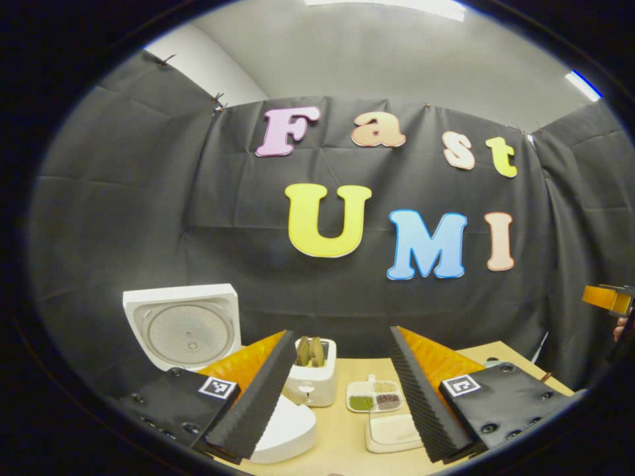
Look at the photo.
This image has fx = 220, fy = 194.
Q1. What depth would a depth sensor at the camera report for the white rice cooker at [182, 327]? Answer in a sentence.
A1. I'd estimate 0.349 metres.

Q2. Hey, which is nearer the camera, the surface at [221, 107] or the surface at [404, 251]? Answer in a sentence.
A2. The surface at [404, 251] sits closer.

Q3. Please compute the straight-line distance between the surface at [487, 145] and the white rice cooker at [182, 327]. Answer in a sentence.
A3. My estimate is 1.467 metres.

